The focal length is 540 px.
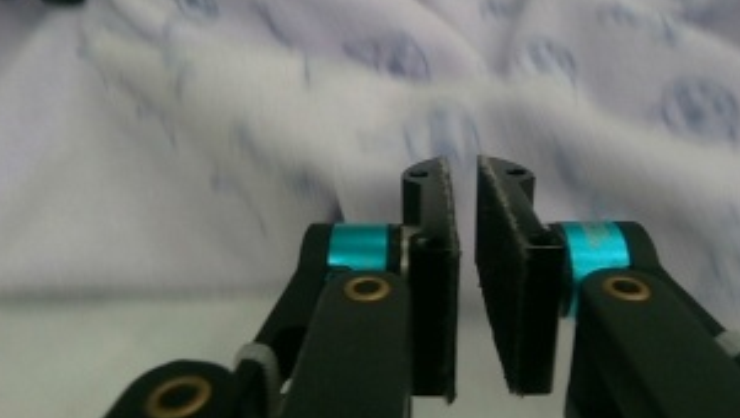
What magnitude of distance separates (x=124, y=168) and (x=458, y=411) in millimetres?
133

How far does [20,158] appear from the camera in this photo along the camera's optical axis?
0.192 metres

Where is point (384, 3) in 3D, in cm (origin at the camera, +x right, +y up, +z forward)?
(0.5, 7.1, 18.1)

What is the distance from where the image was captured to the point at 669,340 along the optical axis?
59 millimetres

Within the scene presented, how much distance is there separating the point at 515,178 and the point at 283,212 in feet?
0.277

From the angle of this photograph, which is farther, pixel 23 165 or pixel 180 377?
pixel 23 165

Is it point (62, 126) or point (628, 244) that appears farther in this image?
point (62, 126)

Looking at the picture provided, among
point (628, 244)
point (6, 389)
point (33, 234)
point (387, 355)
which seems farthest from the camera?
point (33, 234)

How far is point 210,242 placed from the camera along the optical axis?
0.167m

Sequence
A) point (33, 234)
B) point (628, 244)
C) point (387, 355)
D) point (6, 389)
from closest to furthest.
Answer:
point (387, 355)
point (628, 244)
point (6, 389)
point (33, 234)

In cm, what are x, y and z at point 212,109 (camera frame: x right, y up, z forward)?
(-5.0, 3.2, 17.5)

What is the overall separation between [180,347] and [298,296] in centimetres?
8.3

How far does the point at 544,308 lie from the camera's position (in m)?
0.079

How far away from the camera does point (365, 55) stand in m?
0.180

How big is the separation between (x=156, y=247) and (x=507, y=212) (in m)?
0.122

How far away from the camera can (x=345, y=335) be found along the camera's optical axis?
2.44 inches

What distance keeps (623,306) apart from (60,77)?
0.691 ft

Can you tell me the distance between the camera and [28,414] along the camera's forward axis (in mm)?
152

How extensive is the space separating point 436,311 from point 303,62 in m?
0.124

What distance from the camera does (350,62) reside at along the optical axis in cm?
18.0

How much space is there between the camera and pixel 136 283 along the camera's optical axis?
163mm

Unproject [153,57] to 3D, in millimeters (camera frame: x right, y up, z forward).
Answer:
(-75, 53, 189)

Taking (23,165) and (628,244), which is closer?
(628,244)
